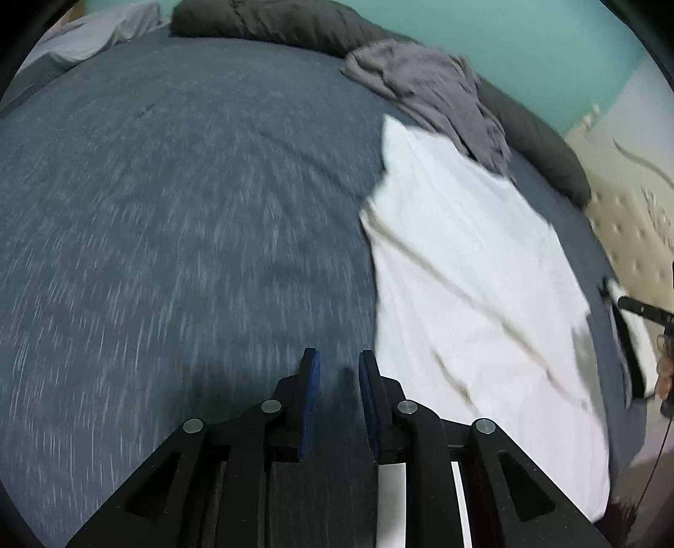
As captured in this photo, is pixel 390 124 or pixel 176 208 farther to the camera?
pixel 390 124

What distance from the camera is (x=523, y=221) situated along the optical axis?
367mm

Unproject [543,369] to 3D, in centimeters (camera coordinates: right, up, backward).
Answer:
(22.5, -8.9, -20.9)

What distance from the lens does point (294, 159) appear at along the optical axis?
207mm

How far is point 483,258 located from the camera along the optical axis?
242 millimetres

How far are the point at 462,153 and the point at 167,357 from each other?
522mm

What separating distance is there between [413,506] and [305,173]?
0.725 feet

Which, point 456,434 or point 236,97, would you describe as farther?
point 236,97

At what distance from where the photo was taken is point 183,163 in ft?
0.531

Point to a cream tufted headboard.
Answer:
[631,236]

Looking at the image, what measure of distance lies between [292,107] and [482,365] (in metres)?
0.347

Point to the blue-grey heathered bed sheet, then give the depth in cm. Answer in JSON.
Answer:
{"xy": [167, 210], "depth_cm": 13.9}

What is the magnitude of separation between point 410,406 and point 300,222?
139 mm

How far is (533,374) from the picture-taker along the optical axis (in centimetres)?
19.9

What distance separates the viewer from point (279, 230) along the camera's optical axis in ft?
0.542

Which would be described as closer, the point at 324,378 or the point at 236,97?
the point at 324,378

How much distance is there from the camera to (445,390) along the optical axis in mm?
155

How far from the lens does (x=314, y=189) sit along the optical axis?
0.643 ft

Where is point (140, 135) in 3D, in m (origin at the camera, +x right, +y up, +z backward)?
(-0.188, 0.146, -0.160)
